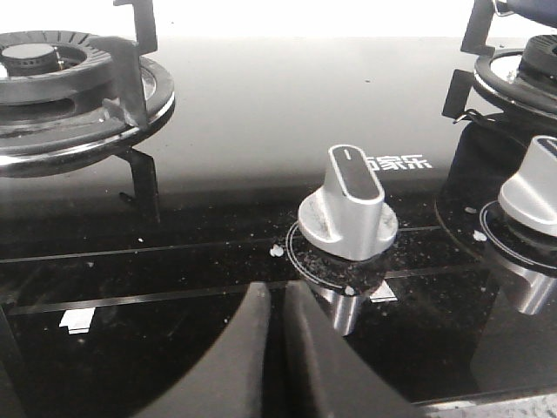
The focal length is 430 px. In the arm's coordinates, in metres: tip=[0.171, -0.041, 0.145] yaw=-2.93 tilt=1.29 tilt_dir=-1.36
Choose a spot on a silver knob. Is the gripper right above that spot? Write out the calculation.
Silver knob: pixel (345, 218)
Spot straight below the gripper: (272, 398)
Offset right in the picture ≈ 0.028 m
Offset up in the picture ≈ 0.057 m
Picture right, in the arm's axes = (cos(yaw), sin(yaw)) = (cos(-2.93), sin(-2.93)) = (-0.978, -0.210)
Picture up, in the arm's axes = (-sin(yaw), cos(yaw)) = (0.210, -0.978)
Move = offset right × picture right + offset up × picture up = 0.028 × (-0.978, -0.210) + 0.057 × (0.210, -0.978) = (-0.015, -0.062) m
Goal = tip + move = (0.171, -0.041) + (-0.015, -0.062) = (0.156, -0.103) m
Distance to move = √((-0.015)² + (-0.062)²) = 0.064 m
Lined up (within 0.02 m)? 0.064 ≥ 0.02, so no
